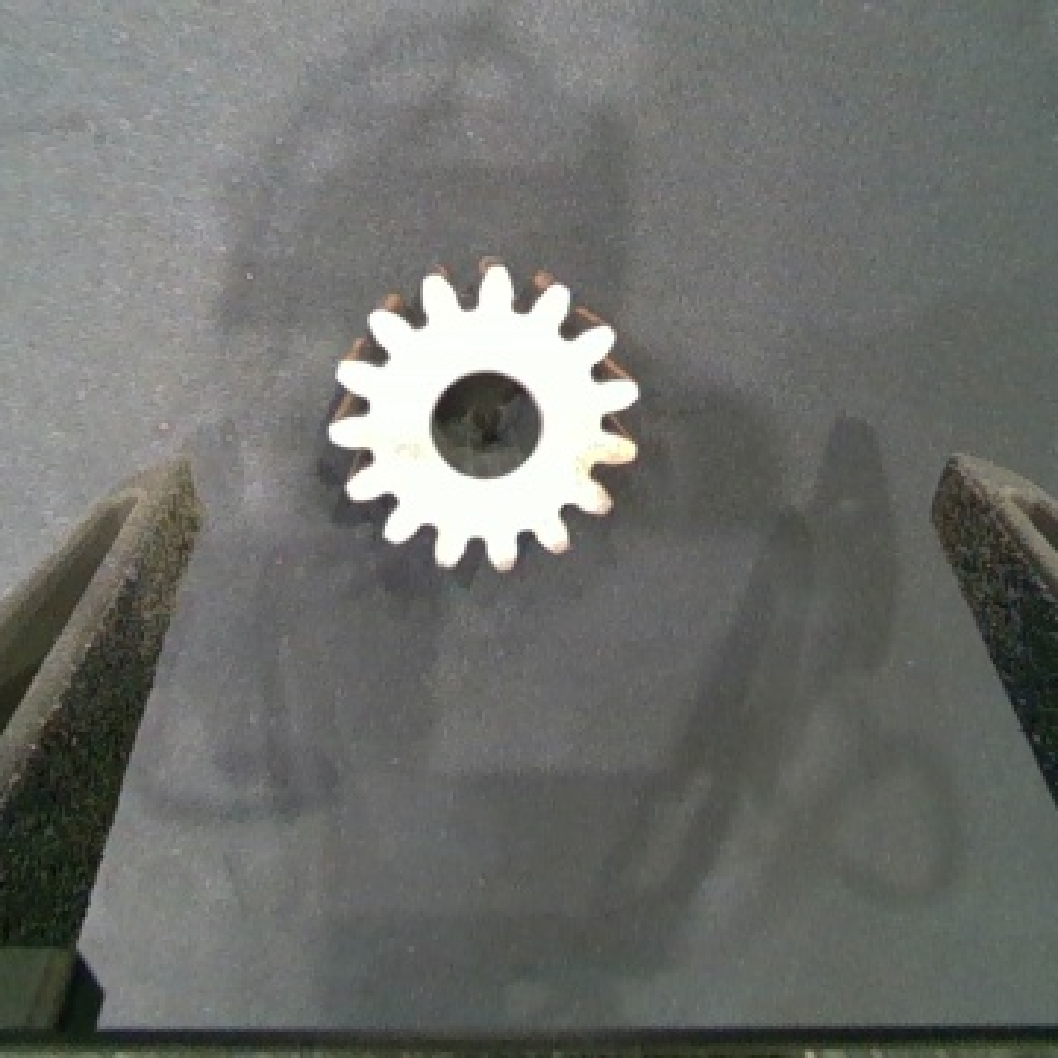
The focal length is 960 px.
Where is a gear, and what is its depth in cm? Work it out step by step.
Pixel: (486, 339)
Edges: (433, 525), (548, 281)
Apparent size = sqrt((548 - 433)^2 + (525 - 281)^2) = 270 px
Real size: about 3.7 cm
Distance = focal length * real size / apparent size = 960 * 3.7 / 270 = 13.2 cm
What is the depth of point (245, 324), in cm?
15.0
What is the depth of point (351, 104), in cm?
14.1
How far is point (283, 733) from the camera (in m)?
0.173
